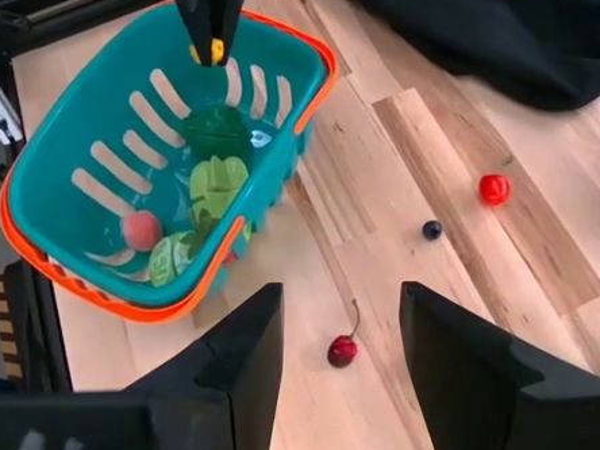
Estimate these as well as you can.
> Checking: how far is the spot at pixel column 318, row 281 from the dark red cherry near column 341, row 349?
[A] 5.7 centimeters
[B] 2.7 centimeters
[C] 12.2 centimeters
A
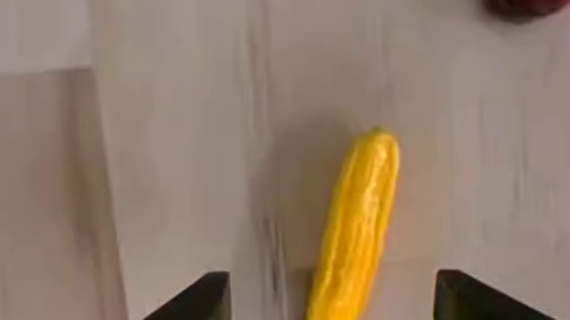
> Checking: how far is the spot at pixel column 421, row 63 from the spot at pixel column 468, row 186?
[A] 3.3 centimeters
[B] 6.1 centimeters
A
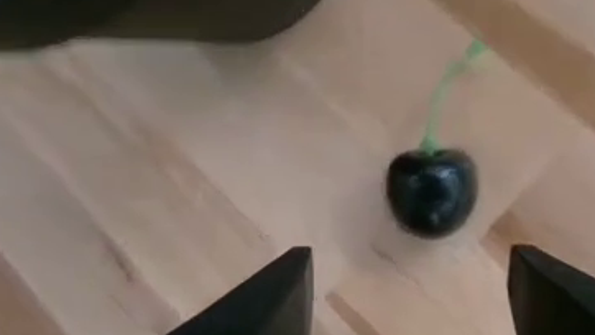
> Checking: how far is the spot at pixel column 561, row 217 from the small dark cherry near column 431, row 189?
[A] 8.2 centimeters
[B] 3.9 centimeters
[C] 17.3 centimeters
B
